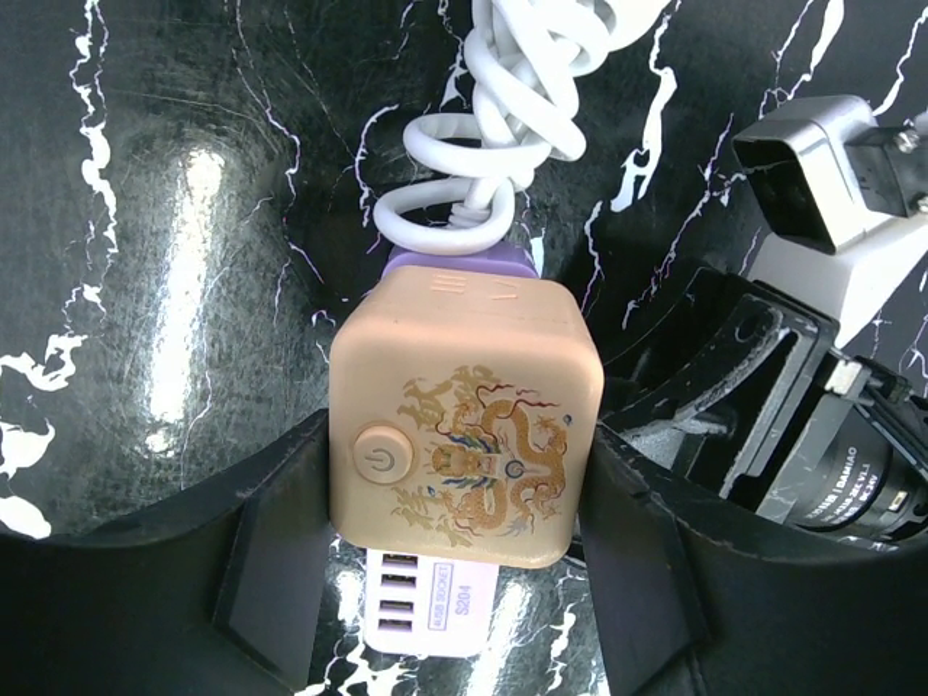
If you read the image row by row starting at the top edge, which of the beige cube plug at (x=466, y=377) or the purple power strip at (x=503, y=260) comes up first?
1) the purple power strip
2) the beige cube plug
1) the purple power strip

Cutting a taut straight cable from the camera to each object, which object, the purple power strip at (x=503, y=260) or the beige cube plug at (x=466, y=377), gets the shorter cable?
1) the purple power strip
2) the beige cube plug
2) the beige cube plug

